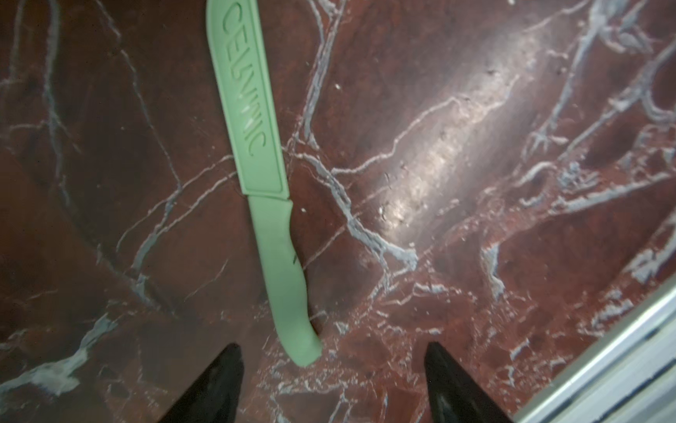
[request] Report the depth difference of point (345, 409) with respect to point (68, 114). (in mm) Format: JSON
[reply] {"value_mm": 62}
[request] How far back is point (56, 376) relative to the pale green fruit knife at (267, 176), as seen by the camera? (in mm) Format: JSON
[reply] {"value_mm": 36}
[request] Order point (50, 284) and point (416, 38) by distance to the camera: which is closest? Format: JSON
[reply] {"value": "point (416, 38)"}
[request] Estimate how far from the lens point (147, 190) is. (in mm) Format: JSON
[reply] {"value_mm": 113}
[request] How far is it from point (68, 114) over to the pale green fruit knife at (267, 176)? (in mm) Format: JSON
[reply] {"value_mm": 83}
